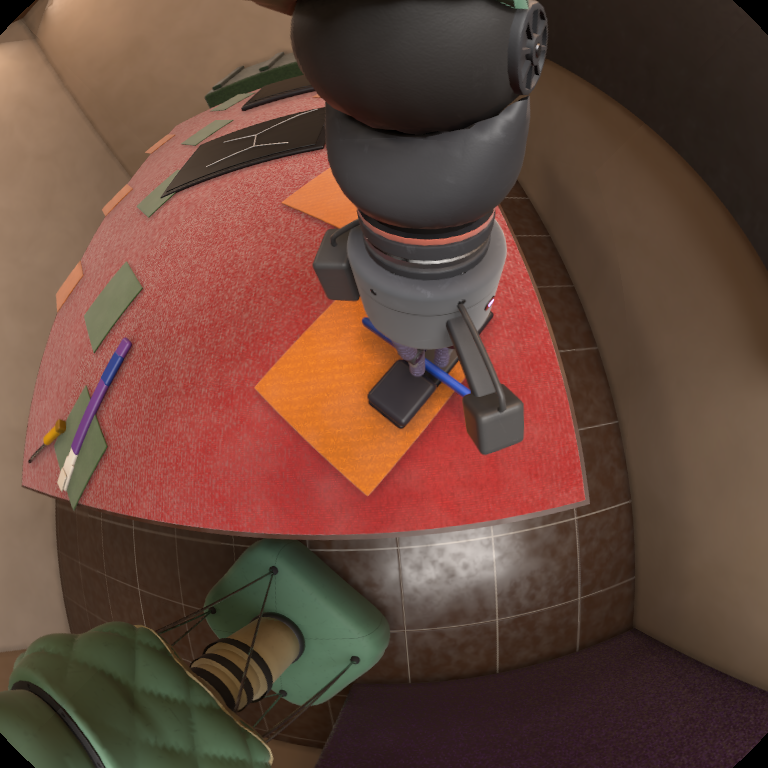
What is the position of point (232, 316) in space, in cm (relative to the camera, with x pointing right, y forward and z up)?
(-19.6, 36.7, 8.7)

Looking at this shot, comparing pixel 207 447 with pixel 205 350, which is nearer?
pixel 207 447

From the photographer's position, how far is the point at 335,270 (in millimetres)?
162

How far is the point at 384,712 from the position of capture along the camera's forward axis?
0.543m

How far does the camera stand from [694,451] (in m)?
0.529

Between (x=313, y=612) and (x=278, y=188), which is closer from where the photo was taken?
(x=278, y=188)

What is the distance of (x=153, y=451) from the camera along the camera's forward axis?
0.317 metres

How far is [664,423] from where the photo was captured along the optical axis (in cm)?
66.4

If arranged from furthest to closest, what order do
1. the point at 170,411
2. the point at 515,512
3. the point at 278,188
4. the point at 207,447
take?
the point at 278,188, the point at 170,411, the point at 207,447, the point at 515,512

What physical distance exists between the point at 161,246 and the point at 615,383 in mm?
1390

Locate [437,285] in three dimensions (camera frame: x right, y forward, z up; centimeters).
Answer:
(2.4, 13.2, 4.3)

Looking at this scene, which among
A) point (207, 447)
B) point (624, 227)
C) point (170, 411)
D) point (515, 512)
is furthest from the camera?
point (624, 227)

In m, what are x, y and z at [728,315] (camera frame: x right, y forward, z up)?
(0.783, 0.383, 0.156)

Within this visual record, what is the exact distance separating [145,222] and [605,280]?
4.645 feet

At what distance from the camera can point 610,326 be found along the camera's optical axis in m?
0.916

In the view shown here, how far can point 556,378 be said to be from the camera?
29.0 cm

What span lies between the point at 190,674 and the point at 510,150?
610 millimetres

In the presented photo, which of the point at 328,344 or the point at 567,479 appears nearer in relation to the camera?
the point at 567,479

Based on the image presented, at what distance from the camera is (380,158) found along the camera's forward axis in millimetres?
86

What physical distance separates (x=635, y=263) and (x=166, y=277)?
120.5 centimetres

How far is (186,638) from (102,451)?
1.155 meters

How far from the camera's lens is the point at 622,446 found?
0.890m

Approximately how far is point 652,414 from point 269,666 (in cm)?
124.6
